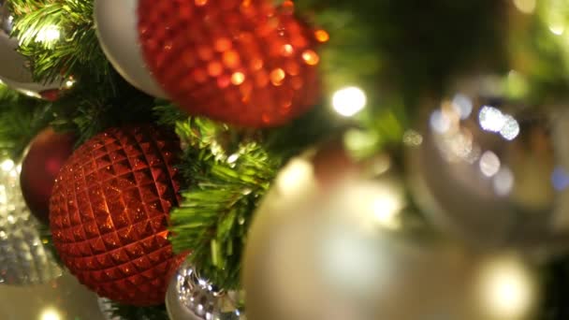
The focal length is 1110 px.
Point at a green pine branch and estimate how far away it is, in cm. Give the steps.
Pixel: (217, 199)
Opposite edges: (213, 282), (221, 126)
Size in the image = sqrt((221 - 213)^2 + (282 - 126)^2) = 156 px
Actual size ≈ 6.5 cm
Distance = focal length * actual size / size in the image = 1110 * 6.5 / 156 = 46.2 cm
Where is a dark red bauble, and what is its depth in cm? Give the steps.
Pixel: (119, 214)
Opposite edges: (115, 298), (123, 128)
Size in the image = sqrt((123 - 115)^2 + (298 - 128)^2) = 170 px
Actual size ≈ 8.1 cm
Distance = focal length * actual size / size in the image = 1110 * 8.1 / 170 = 52.9 cm
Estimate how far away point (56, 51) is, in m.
0.568
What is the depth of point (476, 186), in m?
0.322
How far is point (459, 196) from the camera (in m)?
0.324
